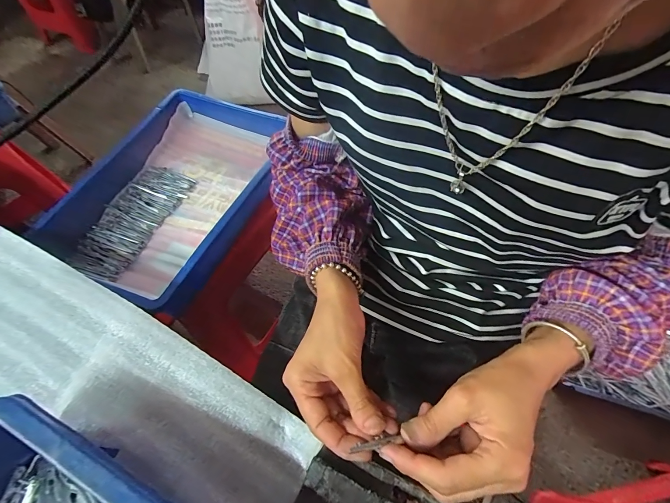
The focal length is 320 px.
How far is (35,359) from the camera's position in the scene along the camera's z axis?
0.997 ft

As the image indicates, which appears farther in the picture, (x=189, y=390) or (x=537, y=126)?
(x=189, y=390)

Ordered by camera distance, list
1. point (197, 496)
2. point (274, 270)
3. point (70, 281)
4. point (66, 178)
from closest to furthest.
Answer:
point (197, 496) → point (70, 281) → point (274, 270) → point (66, 178)

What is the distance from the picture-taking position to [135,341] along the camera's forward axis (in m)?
0.306

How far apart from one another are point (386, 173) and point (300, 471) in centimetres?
25.4

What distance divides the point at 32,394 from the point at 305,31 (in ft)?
1.246

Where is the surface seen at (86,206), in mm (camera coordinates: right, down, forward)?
(-425, -78, 556)

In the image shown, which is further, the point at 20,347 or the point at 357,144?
the point at 20,347

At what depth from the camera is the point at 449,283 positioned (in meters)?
0.353

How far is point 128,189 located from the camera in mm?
598

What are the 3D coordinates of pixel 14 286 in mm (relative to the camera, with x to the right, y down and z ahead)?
(-329, 36, 333)

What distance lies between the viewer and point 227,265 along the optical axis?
21.57 inches

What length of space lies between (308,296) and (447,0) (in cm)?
36.2

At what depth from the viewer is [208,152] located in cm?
67.5

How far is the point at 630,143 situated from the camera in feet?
0.583

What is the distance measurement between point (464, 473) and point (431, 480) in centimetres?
2.1

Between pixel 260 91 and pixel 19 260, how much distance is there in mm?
1330

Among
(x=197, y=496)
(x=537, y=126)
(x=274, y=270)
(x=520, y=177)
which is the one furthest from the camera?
(x=274, y=270)

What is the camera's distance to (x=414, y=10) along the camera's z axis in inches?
2.59

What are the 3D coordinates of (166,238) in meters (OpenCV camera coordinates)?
(-0.286, -0.023, 0.550)

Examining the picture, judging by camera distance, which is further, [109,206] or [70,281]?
[109,206]

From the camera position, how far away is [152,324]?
0.311 m

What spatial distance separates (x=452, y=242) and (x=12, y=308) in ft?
1.457
